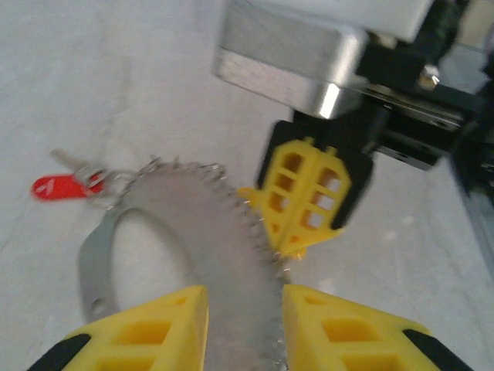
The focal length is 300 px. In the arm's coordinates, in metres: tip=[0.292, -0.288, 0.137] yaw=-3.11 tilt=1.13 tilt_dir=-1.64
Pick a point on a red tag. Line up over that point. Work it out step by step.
Red tag: at (50, 187)
Spot straight below the gripper: (210, 353)
Error right in the image ≈ -0.125 m
Error up in the image ≈ 0.112 m
Image right, in the arm's axes = (cos(yaw), sin(yaw)) = (cos(-3.11), sin(-3.11)) = (-1.000, -0.032)
Image up, in the arm's axes = (-sin(yaw), cos(yaw)) = (0.032, -1.000)
Move = error right × image right + error up × image up = -0.125 × (-1.000, -0.032) + 0.112 × (0.032, -1.000) = (0.129, -0.108) m
New position = tip + move = (0.292, -0.288) + (0.129, -0.108) = (0.421, -0.396) m
Length of the move = √(0.129² + (-0.108)²) = 0.168 m
Lined up before the move (within 0.02 m)? 0.168 ≥ 0.02, so no
